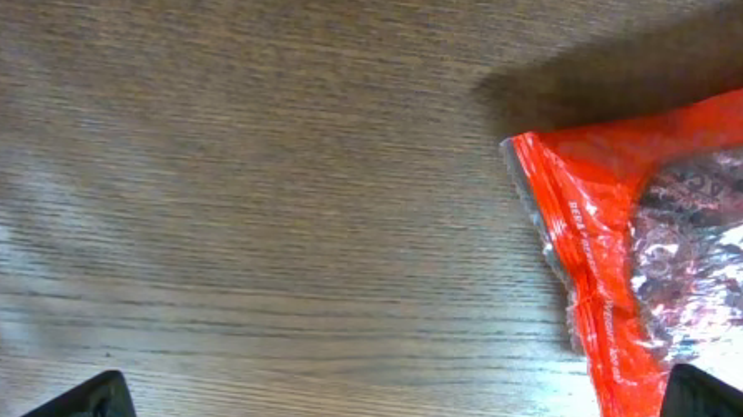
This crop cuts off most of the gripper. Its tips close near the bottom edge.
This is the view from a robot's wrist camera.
Q: I need to point straight at the red snack bag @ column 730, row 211. How much left/right, how much up/down in centimetres? Reply in plain English.
A: It needs 7.8 cm to the right and 1.5 cm up.
Q: In the direction the fingers point, how far is the red snack bag ahead of the jaws in centimetres? Reply in plain English.
A: 4.3 cm from the fingertips.
